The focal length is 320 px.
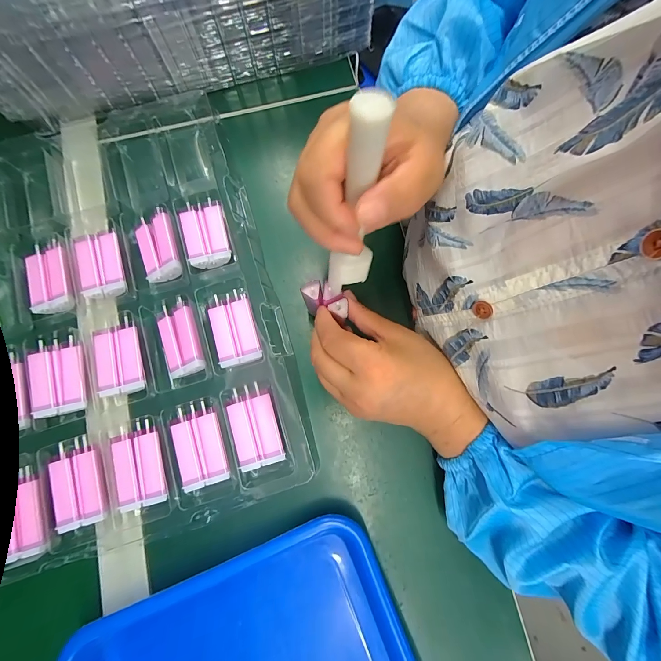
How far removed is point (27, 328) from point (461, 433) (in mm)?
411

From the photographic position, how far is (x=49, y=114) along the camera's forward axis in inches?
13.72

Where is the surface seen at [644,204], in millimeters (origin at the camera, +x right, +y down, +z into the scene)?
(140, -56, 142)

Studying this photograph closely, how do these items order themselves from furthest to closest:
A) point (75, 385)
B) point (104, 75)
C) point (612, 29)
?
point (104, 75) > point (75, 385) > point (612, 29)

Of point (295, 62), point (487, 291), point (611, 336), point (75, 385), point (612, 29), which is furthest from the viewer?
point (295, 62)

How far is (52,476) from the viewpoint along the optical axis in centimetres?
27.4

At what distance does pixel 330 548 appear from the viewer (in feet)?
0.892

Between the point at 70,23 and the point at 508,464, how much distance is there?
50.3cm

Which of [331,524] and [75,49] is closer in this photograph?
[331,524]

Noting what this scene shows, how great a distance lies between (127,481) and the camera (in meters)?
0.273

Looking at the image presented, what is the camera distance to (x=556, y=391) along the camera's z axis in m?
0.178

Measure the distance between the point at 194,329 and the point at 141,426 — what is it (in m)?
0.098

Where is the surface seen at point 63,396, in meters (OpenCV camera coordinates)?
(-0.239, 0.059, 0.286)

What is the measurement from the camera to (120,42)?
11.82 inches

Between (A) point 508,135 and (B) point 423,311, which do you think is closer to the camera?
(A) point 508,135

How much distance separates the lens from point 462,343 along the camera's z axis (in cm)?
23.0

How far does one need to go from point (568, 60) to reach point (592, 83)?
0.048 ft

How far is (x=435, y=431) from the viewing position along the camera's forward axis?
0.815 feet

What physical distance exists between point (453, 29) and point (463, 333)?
20.6cm

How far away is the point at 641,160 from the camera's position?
138mm

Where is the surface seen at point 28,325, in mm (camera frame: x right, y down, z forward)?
(-298, -5, 316)

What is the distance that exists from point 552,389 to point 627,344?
0.041 m

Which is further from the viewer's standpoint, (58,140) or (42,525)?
(58,140)
